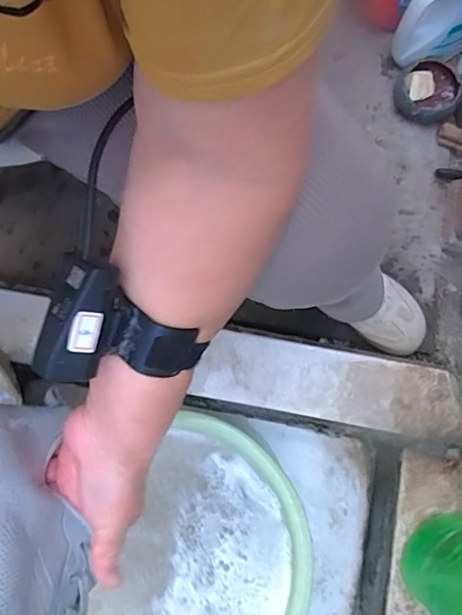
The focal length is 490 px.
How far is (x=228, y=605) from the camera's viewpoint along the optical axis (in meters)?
0.647

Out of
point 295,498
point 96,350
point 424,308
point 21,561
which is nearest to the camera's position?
point 96,350

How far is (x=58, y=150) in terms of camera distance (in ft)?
1.286

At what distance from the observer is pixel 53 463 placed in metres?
0.391

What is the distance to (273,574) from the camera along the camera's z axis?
64.0 centimetres

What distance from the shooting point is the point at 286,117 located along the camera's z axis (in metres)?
0.239

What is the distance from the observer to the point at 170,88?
22.7 cm

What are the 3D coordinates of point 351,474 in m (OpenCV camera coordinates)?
(0.181, 0.249, 0.755)

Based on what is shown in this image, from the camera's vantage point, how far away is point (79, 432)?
1.120 ft

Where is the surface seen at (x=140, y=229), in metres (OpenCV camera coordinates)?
(-0.052, -0.045, 0.283)

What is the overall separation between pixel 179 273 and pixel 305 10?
0.470 feet

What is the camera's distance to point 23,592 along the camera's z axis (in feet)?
1.047

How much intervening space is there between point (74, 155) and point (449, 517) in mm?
599

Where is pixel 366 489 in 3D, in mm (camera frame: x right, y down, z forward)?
(203, 271, 752)

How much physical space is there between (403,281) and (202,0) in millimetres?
650

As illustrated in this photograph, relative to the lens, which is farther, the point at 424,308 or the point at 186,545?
the point at 424,308

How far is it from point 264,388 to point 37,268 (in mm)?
404

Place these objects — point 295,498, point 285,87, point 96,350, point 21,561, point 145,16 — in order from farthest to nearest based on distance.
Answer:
point 295,498 → point 21,561 → point 96,350 → point 285,87 → point 145,16

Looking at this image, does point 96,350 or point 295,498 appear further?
point 295,498

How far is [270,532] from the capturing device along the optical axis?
25.55 inches

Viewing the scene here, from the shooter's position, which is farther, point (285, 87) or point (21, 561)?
point (21, 561)

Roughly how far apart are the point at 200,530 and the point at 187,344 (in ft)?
1.474

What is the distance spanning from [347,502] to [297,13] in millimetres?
704
